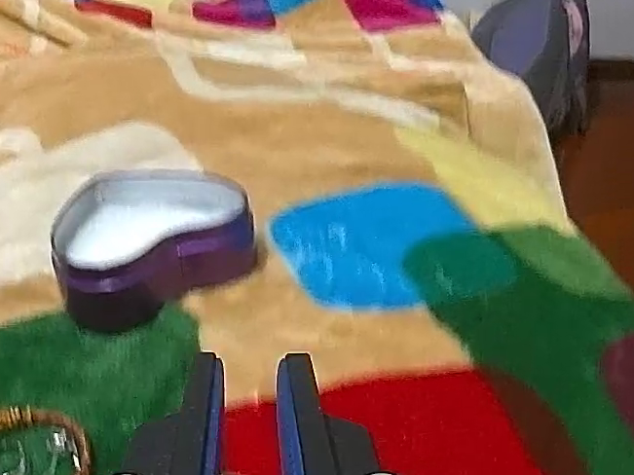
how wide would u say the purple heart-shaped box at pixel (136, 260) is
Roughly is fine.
roughly 97 mm
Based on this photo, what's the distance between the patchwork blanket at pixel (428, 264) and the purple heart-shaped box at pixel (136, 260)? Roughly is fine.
roughly 140 mm
